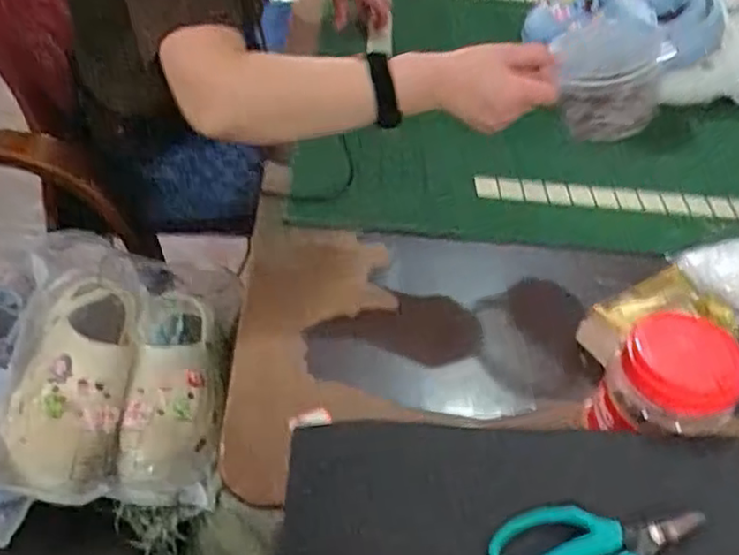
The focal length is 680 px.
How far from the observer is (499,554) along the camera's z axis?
1.384 feet

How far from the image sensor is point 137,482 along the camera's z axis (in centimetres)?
73.8

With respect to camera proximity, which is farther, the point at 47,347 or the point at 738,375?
the point at 47,347

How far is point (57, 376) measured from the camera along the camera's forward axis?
0.75 m

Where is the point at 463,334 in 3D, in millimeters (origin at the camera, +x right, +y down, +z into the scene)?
(94, 57, 683)

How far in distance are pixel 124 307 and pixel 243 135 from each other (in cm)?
27.4

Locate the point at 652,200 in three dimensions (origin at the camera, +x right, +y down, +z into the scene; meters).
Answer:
(0.363, -0.099, 0.877)

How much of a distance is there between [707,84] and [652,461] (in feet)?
2.57

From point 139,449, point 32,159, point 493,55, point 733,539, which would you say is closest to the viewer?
point 733,539

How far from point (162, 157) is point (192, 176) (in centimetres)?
5.1

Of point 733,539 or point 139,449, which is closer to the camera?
point 733,539

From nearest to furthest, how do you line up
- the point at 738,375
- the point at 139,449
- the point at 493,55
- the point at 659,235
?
the point at 738,375 → the point at 493,55 → the point at 139,449 → the point at 659,235

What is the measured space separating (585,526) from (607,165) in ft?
2.69

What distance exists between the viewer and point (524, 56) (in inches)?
25.66

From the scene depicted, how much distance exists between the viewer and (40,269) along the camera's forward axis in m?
0.89

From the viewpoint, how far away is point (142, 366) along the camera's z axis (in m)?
0.79

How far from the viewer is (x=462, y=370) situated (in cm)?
66.5

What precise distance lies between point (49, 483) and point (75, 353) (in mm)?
141

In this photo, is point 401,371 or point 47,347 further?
point 47,347

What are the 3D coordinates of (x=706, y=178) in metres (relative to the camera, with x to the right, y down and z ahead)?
(0.544, -0.159, 1.100)

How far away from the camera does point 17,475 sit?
70.4 centimetres

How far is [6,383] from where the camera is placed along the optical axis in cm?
81.0

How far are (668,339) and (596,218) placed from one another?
0.38 metres
